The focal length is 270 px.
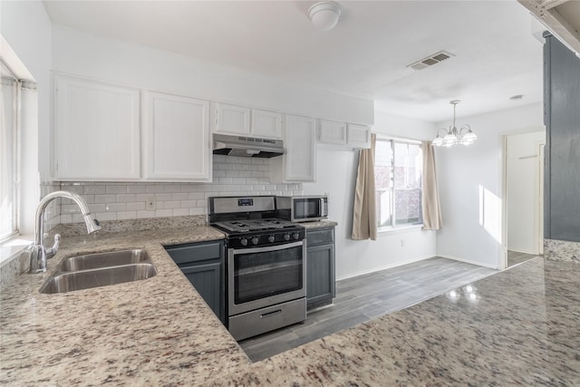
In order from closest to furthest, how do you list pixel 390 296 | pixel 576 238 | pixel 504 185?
pixel 576 238 → pixel 390 296 → pixel 504 185

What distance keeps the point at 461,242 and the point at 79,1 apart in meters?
5.77

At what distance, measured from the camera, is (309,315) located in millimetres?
2863

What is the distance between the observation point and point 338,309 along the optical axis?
3016mm

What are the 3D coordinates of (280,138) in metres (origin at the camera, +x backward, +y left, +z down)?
(-2.93, 0.10, -0.59)

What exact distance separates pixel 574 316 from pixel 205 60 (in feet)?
9.44

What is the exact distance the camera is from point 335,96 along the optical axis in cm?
334

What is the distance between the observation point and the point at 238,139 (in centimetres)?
260

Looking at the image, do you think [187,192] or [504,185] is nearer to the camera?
[187,192]

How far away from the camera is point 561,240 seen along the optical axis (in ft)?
4.74

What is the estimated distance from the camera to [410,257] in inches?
190

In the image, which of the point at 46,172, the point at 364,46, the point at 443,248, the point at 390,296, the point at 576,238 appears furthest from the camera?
the point at 443,248

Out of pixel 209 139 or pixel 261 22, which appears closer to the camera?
pixel 261 22

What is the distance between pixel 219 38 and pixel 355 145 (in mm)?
2028

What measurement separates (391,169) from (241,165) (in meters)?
2.77

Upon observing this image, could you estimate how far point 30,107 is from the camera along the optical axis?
1.61m

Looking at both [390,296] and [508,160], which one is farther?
[508,160]

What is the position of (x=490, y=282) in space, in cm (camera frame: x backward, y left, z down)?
(-104, -77, 34)

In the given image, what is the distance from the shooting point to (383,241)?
14.6ft

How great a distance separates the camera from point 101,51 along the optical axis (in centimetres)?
215

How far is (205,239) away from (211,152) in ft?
2.80

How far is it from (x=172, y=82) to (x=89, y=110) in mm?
688

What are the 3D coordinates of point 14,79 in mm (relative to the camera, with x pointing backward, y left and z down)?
(-1519, 1539, -637)
